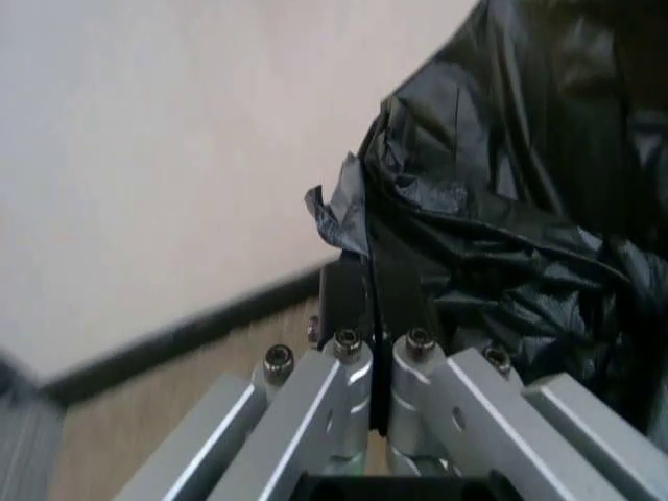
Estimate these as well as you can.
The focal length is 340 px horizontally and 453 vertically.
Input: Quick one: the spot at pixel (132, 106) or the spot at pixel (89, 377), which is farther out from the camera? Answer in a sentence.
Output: In this photo, of the spot at pixel (89, 377) and the spot at pixel (132, 106), the more distant one is the spot at pixel (89, 377).
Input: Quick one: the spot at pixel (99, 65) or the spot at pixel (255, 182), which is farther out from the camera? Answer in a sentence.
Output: In this photo, of the spot at pixel (255, 182) and the spot at pixel (99, 65), the more distant one is the spot at pixel (255, 182).
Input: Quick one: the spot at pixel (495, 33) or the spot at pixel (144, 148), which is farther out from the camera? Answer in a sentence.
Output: In this photo, of the spot at pixel (144, 148) and the spot at pixel (495, 33), the more distant one is the spot at pixel (144, 148).
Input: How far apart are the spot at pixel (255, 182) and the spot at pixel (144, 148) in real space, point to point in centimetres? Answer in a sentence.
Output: Taking depth into account, the spot at pixel (255, 182) and the spot at pixel (144, 148) are 11.9 cm apart.
